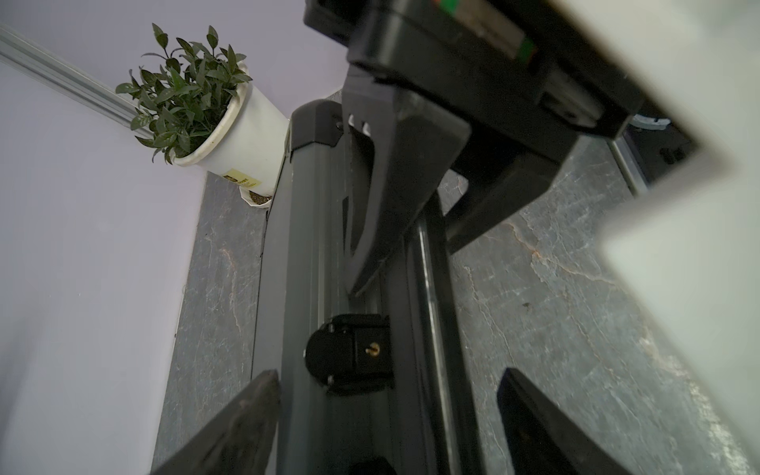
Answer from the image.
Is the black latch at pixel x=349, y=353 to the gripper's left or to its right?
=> Left
